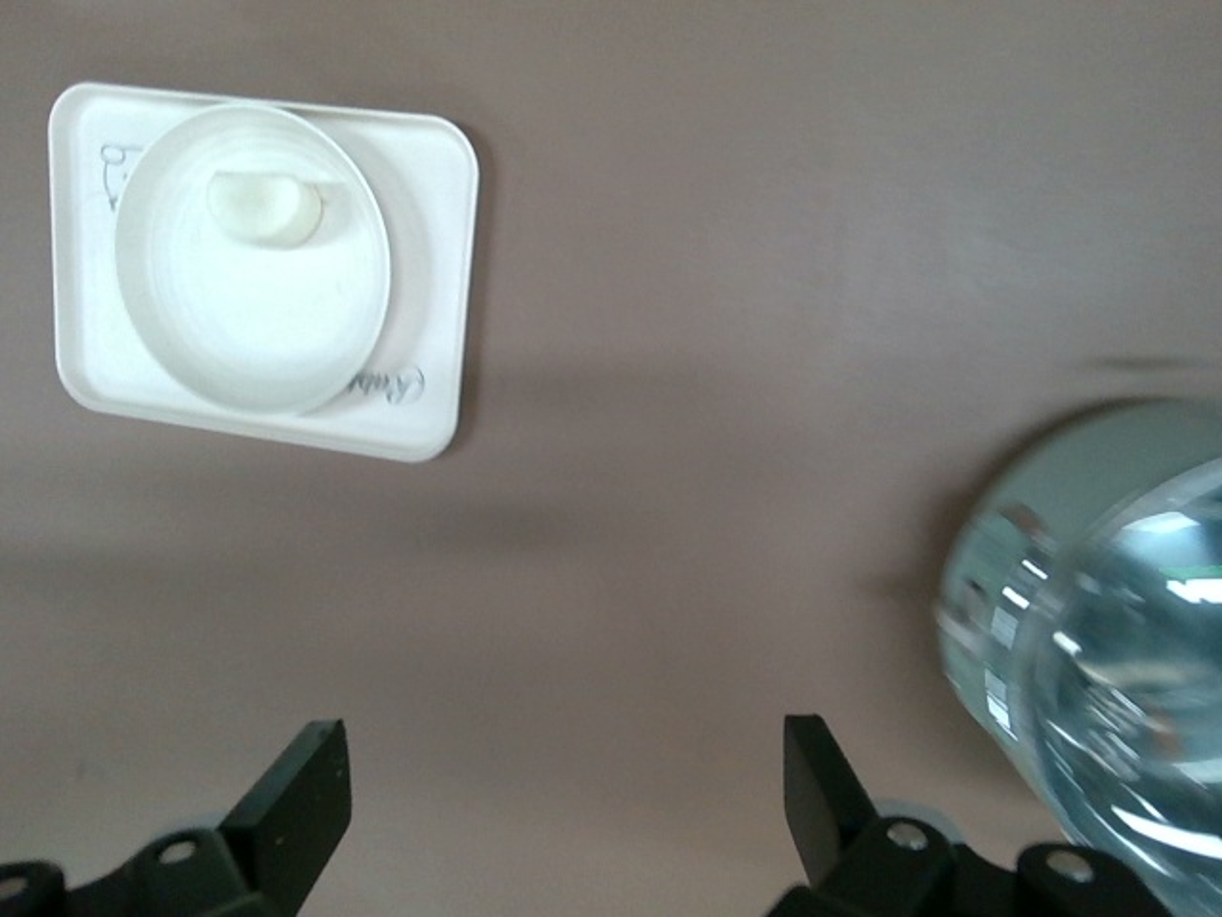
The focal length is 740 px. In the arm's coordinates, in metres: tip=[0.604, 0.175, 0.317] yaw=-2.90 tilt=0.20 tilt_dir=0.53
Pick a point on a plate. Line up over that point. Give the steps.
Plate: pixel (264, 329)
Where the gripper would land: (691, 467)
Offset right in the image ≈ -0.293 m
Offset up in the image ≈ 0.092 m
Image right, in the arm's axes = (cos(yaw), sin(yaw)) = (cos(-2.90), sin(-2.90)) = (-0.971, -0.239)
Image up, in the arm's axes = (-sin(yaw), cos(yaw)) = (0.239, -0.971)
Move = offset right × image right + offset up × image up = -0.293 × (-0.971, -0.239) + 0.092 × (0.239, -0.971) = (0.306, -0.019) m
Goal = tip + move = (0.604, 0.175) + (0.306, -0.019) = (0.910, 0.156) m
Length of the move = √(0.306² + (-0.019)²) = 0.307 m
Lined up before the move (within 0.02 m)? 0.307 ≥ 0.02, so no
